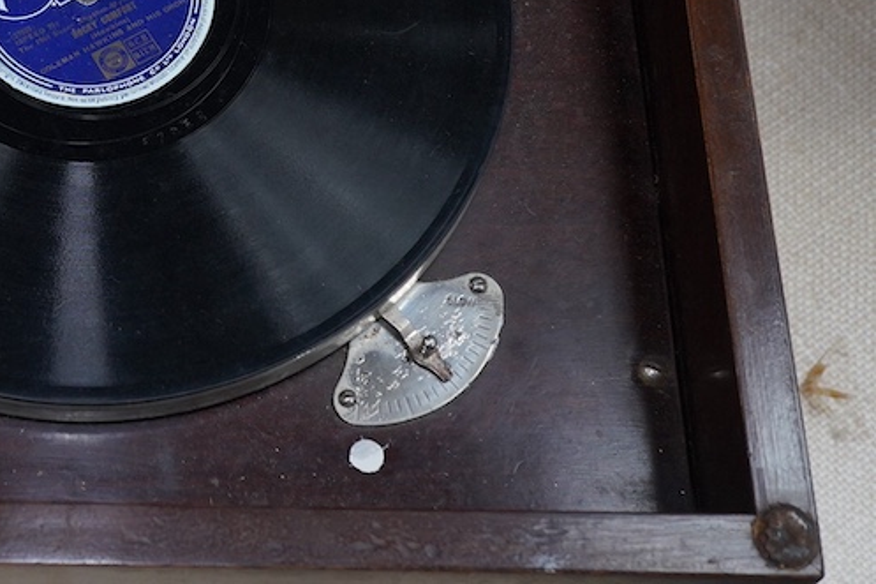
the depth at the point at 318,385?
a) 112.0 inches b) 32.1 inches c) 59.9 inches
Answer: b)
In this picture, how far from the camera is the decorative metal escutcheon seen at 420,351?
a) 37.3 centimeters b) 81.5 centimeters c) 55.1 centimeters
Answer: b)
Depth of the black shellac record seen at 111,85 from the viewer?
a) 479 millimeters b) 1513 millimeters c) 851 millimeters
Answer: c)
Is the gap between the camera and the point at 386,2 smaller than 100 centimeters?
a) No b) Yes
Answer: b)
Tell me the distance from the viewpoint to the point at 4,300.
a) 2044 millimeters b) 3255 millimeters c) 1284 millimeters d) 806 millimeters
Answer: d)
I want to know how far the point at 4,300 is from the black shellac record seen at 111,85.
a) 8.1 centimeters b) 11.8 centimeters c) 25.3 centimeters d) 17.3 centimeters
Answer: a)
